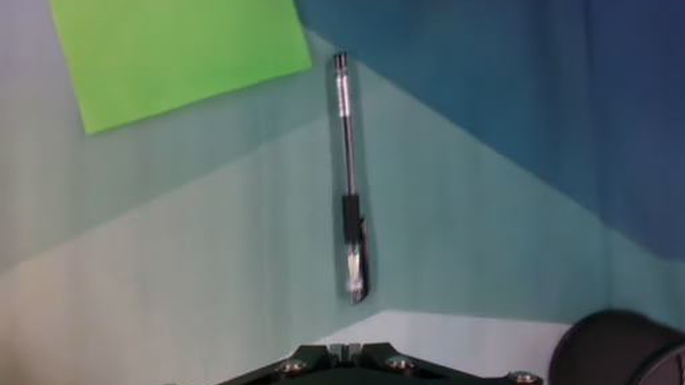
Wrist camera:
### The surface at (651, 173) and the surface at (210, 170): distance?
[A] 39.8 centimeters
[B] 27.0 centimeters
B

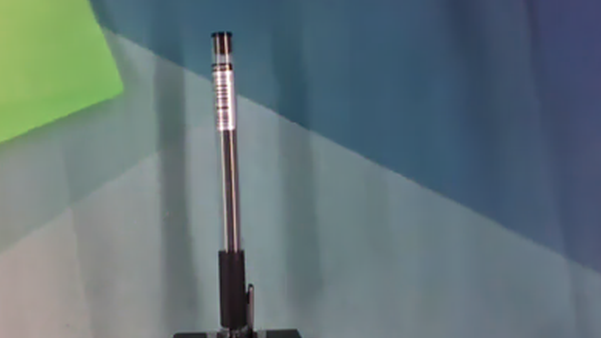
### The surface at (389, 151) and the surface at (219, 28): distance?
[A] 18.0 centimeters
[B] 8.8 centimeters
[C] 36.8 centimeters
B

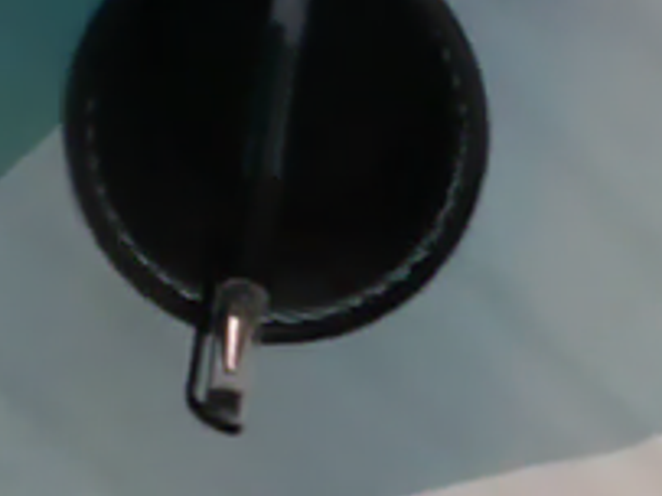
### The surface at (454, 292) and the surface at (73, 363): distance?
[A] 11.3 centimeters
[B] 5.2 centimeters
A

